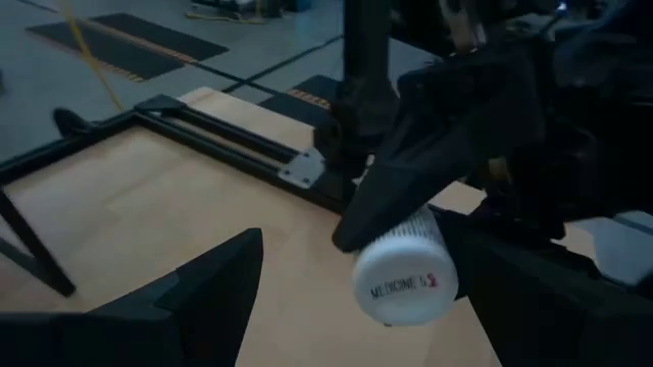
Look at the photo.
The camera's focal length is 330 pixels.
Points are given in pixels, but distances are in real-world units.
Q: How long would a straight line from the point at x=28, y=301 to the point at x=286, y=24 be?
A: 4024 mm
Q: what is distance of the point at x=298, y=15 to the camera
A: 4152 mm
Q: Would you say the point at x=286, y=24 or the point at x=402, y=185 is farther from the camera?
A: The point at x=286, y=24
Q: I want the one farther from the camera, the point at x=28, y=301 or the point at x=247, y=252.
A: The point at x=28, y=301
